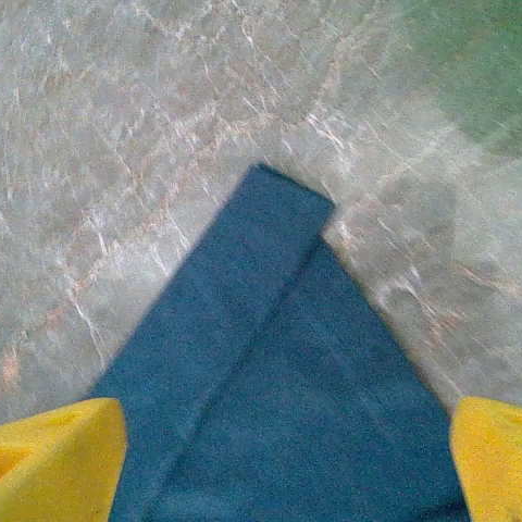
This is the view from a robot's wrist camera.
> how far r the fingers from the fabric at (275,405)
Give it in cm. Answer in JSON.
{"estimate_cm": 9.5}
